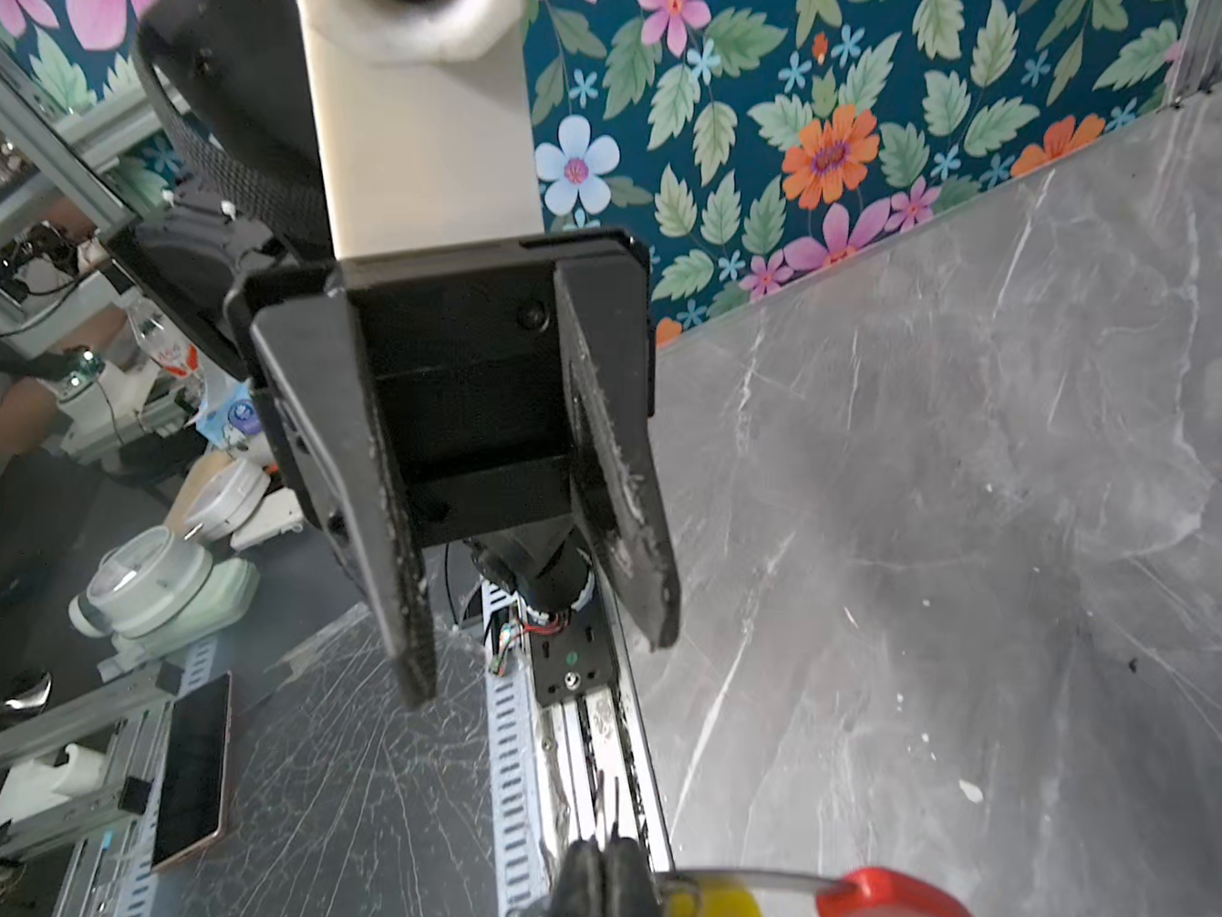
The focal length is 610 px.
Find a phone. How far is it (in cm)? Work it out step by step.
Location: (197, 758)
Endpoints: (189, 859), (203, 685)
Size in the image = sqrt((203 - 189)**2 + (859 - 685)**2) = 175 px
True size ~ 16.0 cm
Distance = focal length * true size / size in the image = 610 * 16.0 / 175 = 55.8 cm
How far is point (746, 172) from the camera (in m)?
0.65
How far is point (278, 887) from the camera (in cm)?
49.8
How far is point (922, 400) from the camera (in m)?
0.53
